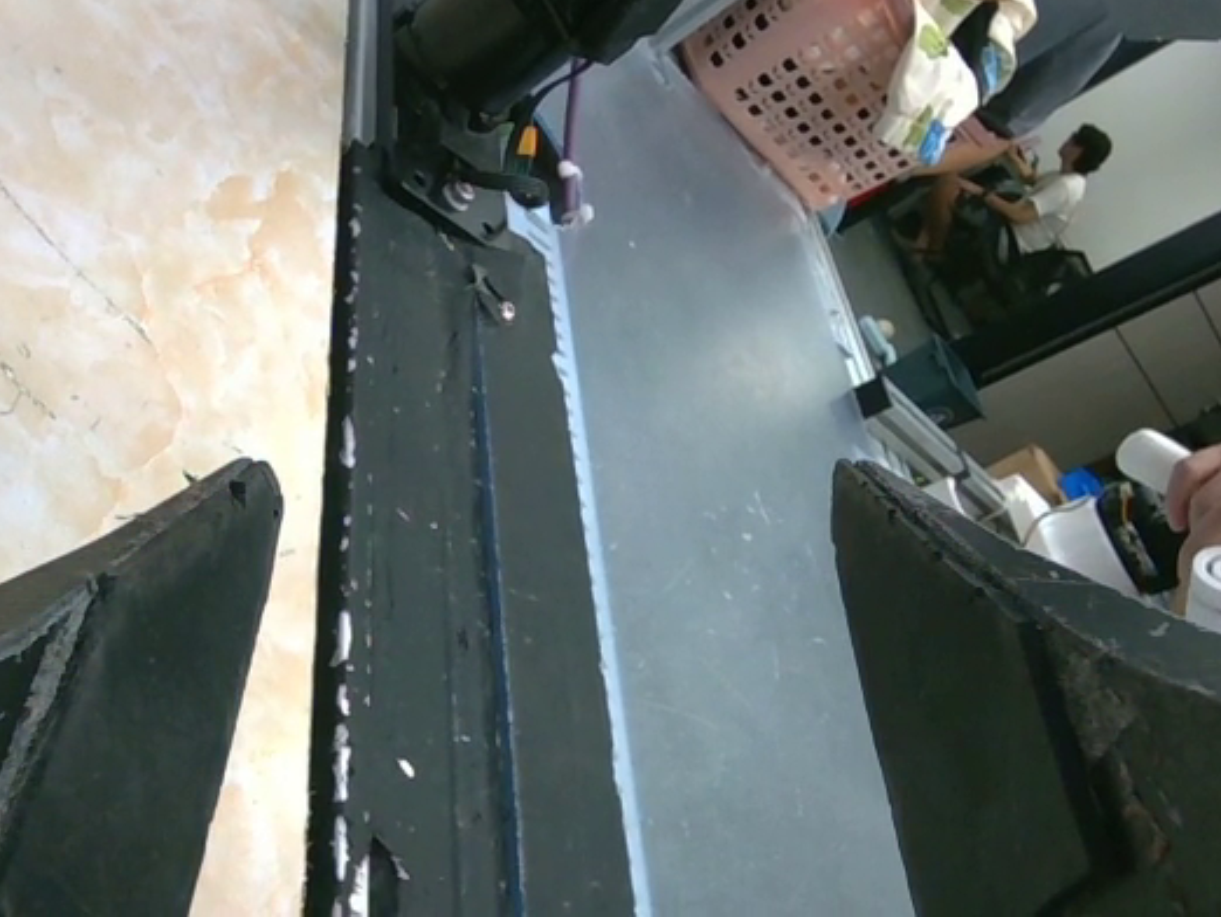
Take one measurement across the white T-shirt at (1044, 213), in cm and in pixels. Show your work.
Actual size ~ 40.5 cm
Endpoints: (1027, 250), (1065, 173)
Size in pixels = sqrt((1065 - 1027)**2 + (250 - 173)**2) = 86 px
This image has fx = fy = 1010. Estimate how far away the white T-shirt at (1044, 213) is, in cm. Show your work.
Distance from the camera = focal length * actual size / size in pixels = 1010 * 40.5 / 86 = 475.6 cm
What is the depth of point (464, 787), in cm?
28.8
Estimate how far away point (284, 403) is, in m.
0.306
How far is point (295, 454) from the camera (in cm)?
30.1
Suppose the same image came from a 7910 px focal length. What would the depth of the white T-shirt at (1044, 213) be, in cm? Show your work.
Distance from the camera = focal length * actual size / size in pixels = 7910 * 40.5 / 86 = 3725.1 cm
